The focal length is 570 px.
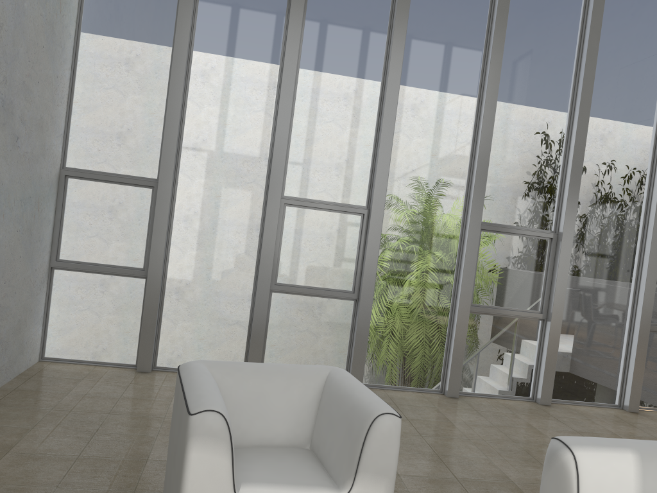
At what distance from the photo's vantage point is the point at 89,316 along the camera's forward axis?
4.81 m

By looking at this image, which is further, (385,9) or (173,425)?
(385,9)

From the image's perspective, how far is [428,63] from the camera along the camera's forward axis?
16.9 ft

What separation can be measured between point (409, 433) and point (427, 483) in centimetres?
81

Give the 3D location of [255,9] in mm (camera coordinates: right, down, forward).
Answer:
(-633, -2036, 4900)

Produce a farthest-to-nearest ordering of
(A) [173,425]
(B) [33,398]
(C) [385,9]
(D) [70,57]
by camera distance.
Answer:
(C) [385,9] > (D) [70,57] > (B) [33,398] > (A) [173,425]

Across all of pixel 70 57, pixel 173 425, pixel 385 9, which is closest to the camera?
pixel 173 425

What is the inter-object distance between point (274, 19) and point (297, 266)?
215 centimetres

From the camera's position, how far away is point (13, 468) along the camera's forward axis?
2828mm

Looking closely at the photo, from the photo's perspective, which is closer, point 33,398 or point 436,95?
point 33,398

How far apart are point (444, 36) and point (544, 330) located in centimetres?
287

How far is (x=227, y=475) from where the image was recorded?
1.99 m

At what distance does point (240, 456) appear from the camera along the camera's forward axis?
93.8 inches

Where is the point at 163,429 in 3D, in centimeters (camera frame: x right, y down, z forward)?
(-103, 115, 358)

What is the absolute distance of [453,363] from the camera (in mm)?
5180

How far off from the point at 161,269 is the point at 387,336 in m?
2.08

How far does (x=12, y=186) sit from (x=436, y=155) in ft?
11.2

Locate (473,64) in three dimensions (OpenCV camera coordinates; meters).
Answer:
(1.32, -1.66, 5.20)

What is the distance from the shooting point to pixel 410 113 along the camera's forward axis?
5139 mm

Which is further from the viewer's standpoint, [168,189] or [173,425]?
[168,189]

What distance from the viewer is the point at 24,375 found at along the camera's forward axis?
4.30m

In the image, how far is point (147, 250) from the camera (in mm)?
4822

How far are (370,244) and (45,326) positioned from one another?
112 inches
